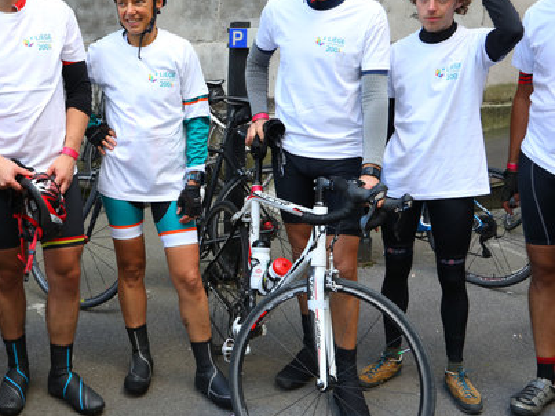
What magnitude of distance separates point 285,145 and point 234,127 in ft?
2.96

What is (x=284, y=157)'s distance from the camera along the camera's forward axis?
3.55 meters

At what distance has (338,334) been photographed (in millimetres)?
3330

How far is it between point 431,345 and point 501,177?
1.72m

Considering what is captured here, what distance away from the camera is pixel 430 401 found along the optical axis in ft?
9.33

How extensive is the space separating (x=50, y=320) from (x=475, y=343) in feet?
7.99

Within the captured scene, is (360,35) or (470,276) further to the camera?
(470,276)

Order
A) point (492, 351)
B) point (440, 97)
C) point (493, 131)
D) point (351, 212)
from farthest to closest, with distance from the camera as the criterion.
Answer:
point (493, 131) → point (492, 351) → point (440, 97) → point (351, 212)

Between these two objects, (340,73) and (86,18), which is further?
(86,18)

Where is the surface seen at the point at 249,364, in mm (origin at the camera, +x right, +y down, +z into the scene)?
(-150, 826, 4003)

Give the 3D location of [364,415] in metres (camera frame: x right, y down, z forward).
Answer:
(0.37, 0.91, 3.40)

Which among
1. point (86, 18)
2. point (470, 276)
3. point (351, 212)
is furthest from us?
point (86, 18)

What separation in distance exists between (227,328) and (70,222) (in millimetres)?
1201

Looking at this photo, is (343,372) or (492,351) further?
(492,351)

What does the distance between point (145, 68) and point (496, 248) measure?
3455 millimetres

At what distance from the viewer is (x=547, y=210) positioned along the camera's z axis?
3531mm

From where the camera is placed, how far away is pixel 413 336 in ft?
9.46

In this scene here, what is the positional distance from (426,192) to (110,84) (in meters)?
1.54

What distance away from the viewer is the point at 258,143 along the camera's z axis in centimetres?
351

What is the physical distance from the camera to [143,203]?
11.4 ft

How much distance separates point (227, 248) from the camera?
156 inches

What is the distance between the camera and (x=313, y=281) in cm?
298

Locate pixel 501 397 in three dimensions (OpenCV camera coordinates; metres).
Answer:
(1.09, 0.93, 3.86)
